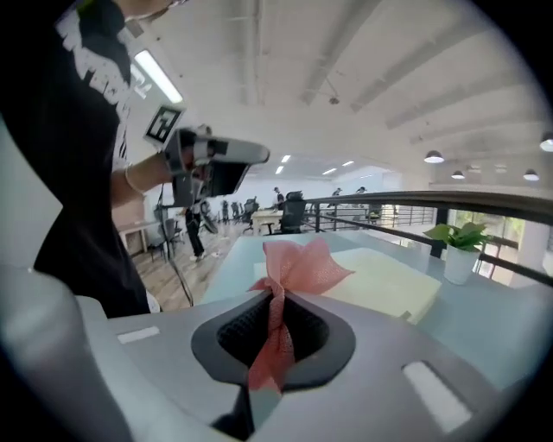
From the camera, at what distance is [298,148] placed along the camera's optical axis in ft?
10.184

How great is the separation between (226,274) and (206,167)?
0.313 metres

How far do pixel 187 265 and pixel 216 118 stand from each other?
11.471 ft

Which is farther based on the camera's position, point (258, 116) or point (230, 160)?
point (258, 116)

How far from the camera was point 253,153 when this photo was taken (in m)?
0.172

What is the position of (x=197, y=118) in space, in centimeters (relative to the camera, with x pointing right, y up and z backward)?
(-200.3, 275.7, -254.1)

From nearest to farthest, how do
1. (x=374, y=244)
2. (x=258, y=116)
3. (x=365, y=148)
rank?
(x=374, y=244), (x=258, y=116), (x=365, y=148)

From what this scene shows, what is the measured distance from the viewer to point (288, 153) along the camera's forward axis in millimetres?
3101

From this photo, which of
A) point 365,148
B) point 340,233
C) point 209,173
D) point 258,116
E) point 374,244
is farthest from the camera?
point 365,148

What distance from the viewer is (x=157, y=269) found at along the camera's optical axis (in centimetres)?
179.6

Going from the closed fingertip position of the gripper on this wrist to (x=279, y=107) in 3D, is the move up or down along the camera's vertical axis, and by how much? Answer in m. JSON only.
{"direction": "up", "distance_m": 3.144}

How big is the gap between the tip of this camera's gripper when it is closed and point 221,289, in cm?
26.7

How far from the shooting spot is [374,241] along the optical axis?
0.628 metres

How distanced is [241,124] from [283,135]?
1.108 metres

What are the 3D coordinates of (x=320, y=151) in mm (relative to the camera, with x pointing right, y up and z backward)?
(1238, 1999, -3183)

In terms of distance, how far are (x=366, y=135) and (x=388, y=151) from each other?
3.600 ft

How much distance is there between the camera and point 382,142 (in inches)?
128.86

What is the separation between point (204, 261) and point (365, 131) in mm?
5679

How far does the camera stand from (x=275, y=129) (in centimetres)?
290.2

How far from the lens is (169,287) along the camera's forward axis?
4.652 ft

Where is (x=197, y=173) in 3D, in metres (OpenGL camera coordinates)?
(-0.127, 0.085, -0.188)

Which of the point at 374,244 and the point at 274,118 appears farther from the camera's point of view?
the point at 274,118

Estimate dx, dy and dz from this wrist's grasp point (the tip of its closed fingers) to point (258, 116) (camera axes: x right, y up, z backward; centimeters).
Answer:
(-39.8, 280.7, -266.0)

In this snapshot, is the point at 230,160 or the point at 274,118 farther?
the point at 274,118

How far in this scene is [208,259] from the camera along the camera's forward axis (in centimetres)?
238.9

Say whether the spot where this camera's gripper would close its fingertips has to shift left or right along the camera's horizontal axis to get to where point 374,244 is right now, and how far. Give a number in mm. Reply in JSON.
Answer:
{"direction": "right", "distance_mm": 521}

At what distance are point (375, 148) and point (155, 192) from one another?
6.857 meters
